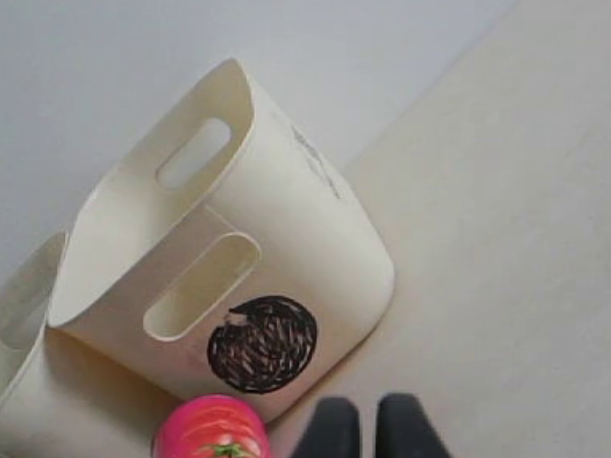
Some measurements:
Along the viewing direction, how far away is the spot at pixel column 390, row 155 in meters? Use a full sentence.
The spot at pixel column 390, row 155 lies at roughly 0.654 m from the camera.

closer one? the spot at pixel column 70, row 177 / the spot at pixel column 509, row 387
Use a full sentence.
Of the spot at pixel column 70, row 177 and the spot at pixel column 509, row 387, the camera is closer to the spot at pixel column 509, row 387.

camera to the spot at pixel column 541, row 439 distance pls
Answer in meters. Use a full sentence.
The distance from the camera to the spot at pixel column 541, row 439 is 0.340 m.

